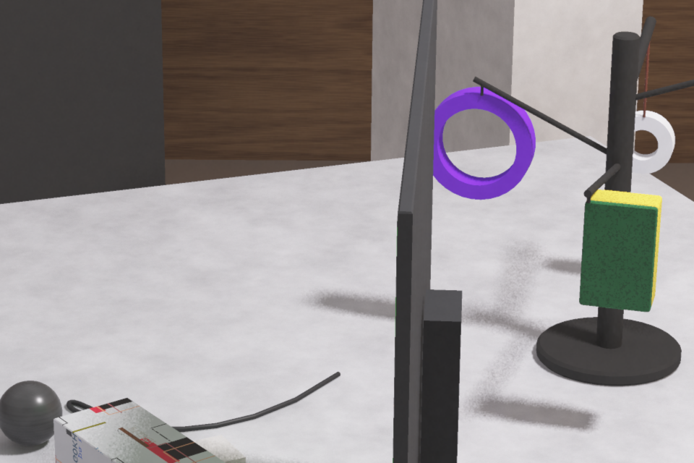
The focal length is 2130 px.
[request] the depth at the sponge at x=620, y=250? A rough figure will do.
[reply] 1.8 meters
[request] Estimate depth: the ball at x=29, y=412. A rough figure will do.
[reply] 1.8 meters
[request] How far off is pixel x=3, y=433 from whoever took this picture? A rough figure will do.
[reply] 1.9 meters
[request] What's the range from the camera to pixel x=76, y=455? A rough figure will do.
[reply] 1.7 meters
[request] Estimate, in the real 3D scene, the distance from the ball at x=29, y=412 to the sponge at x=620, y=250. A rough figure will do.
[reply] 0.5 meters
